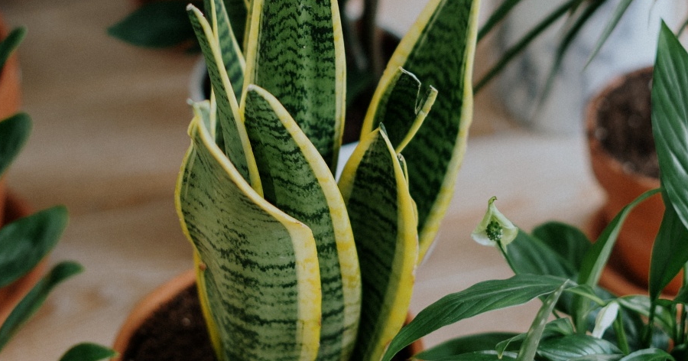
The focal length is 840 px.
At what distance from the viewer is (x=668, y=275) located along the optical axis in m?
0.52

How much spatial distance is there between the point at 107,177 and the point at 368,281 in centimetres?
52

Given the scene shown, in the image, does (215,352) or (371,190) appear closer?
(371,190)

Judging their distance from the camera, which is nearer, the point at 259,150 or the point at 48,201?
the point at 259,150

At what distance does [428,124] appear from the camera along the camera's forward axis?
524mm

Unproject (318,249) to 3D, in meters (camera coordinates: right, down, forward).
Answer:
(-0.01, 0.04, 0.49)

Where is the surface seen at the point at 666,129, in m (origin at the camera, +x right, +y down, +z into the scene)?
(0.19, -0.03, 0.50)

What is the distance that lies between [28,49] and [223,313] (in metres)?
0.72

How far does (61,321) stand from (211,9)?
0.48 meters

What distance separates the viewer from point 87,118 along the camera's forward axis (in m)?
1.04

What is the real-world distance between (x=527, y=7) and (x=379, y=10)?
0.85 feet

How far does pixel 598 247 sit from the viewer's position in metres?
0.51

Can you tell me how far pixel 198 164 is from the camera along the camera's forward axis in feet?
1.45

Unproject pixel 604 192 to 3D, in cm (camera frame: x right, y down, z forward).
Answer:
(27, 1, 88)

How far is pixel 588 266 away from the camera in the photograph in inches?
20.3

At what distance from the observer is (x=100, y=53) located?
1.12 meters

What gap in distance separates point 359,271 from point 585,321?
0.17 meters

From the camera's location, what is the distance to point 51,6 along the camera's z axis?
3.85 feet

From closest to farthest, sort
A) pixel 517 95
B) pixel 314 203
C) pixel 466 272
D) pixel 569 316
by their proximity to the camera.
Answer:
pixel 314 203 → pixel 569 316 → pixel 466 272 → pixel 517 95

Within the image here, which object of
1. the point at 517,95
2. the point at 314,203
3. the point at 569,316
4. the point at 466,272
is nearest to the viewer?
the point at 314,203

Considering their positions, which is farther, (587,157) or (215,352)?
(587,157)

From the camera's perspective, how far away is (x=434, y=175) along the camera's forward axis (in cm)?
52

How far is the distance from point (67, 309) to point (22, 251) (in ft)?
1.12
